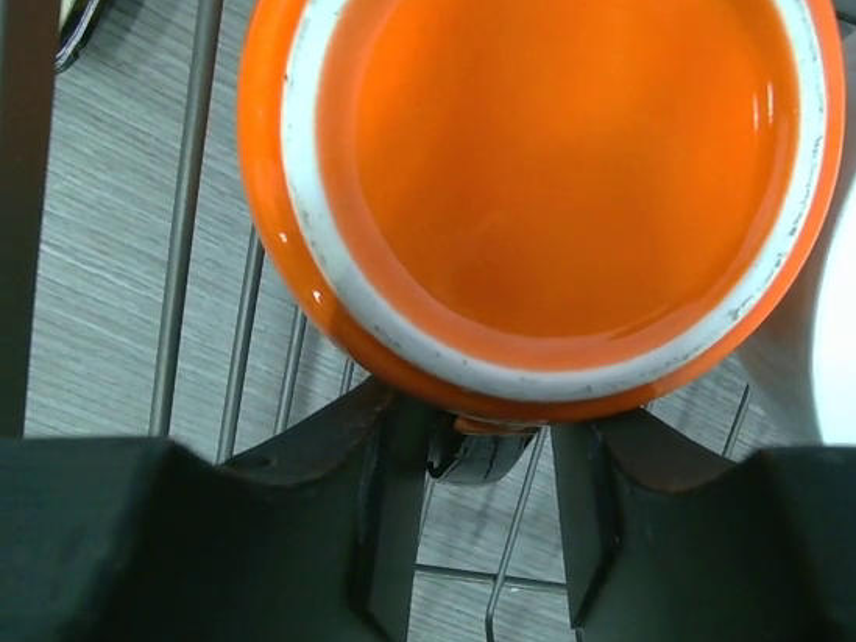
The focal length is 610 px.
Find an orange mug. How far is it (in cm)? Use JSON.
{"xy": [541, 136], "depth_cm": 8.8}
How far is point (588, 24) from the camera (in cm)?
8.7
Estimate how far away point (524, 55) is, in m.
0.085
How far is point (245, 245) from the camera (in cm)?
18.3
